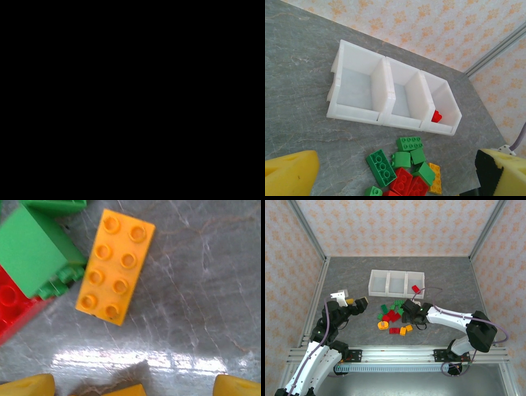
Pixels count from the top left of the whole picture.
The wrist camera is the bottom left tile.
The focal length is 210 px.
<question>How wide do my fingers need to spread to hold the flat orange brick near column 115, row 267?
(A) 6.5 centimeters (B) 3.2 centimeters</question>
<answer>B</answer>
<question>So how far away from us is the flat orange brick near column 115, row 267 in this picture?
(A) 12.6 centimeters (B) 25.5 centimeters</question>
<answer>A</answer>
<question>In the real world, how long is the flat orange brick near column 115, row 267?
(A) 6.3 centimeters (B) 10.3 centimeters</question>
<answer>A</answer>
